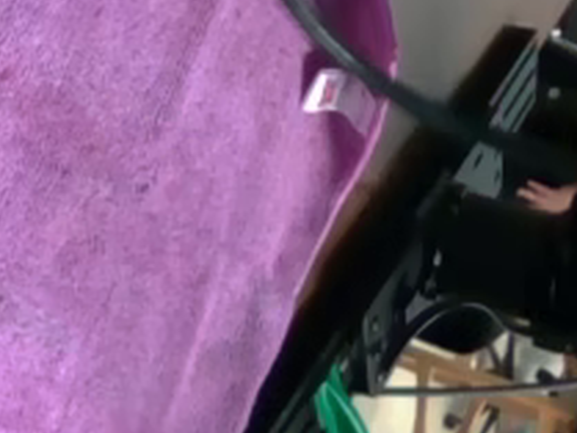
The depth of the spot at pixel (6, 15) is 238 millimeters.
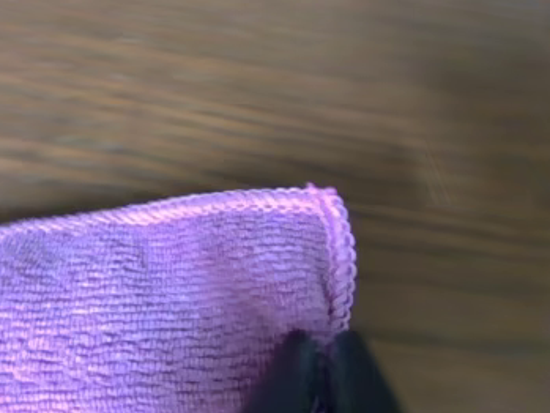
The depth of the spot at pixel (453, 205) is 163 millimeters.
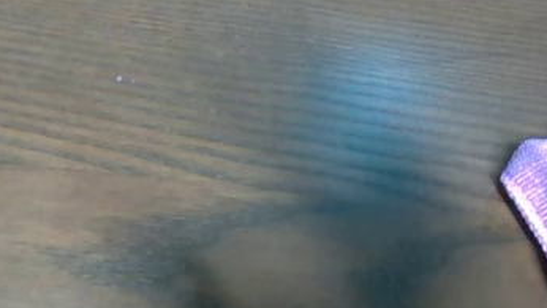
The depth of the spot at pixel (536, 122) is 236 millimeters.
